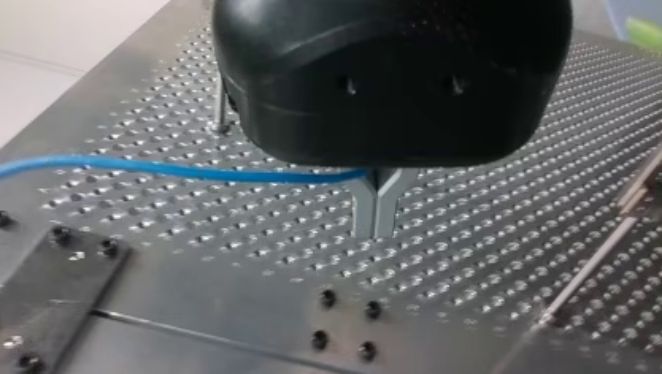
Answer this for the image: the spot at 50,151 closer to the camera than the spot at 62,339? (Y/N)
N
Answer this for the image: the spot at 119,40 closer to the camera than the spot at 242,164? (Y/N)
N
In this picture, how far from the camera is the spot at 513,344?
roughly 31.5 centimetres
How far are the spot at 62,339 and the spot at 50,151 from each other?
roughly 16.3 centimetres
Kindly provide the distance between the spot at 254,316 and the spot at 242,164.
roughly 14.2 centimetres
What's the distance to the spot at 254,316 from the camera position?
roughly 29.3 centimetres
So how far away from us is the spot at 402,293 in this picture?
roughly 32.7 centimetres
